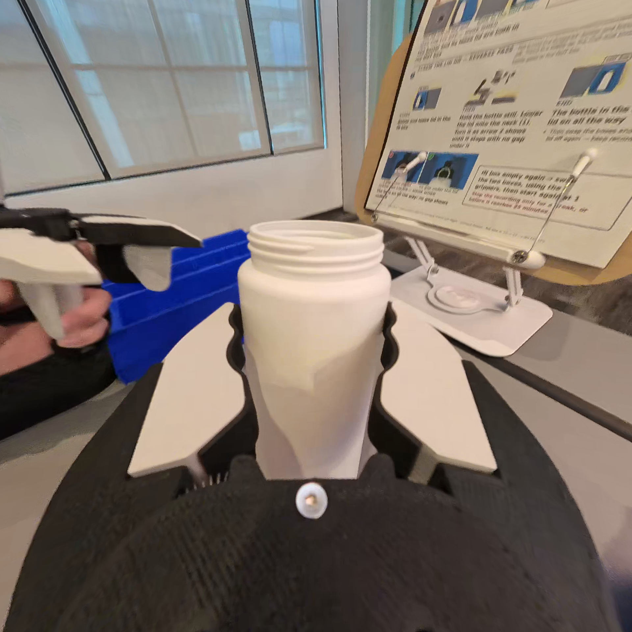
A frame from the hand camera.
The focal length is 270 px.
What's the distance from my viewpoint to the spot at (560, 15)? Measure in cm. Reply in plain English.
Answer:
The spot at (560, 15) appears at a camera distance of 22.9 cm.
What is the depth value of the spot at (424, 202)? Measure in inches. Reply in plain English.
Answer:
The distance from the camera to the spot at (424, 202) is 13.2 in.
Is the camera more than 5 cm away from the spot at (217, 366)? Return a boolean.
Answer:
true
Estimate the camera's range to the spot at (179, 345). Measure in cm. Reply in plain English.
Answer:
Relative to the camera, the spot at (179, 345) sits at a depth of 9.6 cm.
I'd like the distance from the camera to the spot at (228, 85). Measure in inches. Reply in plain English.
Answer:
The estimated depth of the spot at (228, 85) from the camera is 95.6 in.
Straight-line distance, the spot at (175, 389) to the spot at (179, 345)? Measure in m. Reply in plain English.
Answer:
Measured in 3D, the distance from the spot at (175, 389) to the spot at (179, 345) is 0.022 m.
